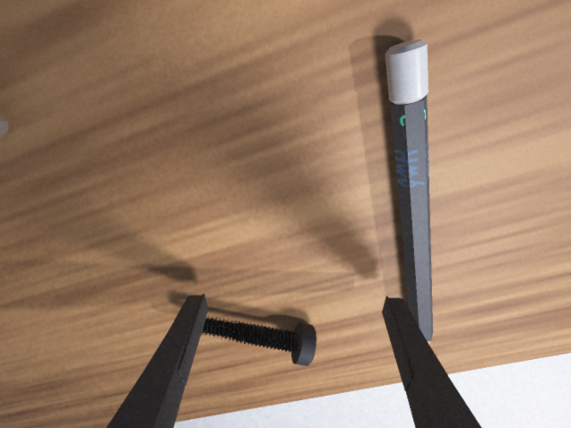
Taking depth into account, what's the distance between the pencil at pixel <412, 171> and the bolt at pixel <268, 337>? -> about 7.8 centimeters
Where along the depth axis is the surface at <221, 227>, counting from the camera? -> about 9.6 centimeters
Is it the bolt at pixel <268, 337> or the pencil at pixel <412, 171> that's farther from the camera? -> the bolt
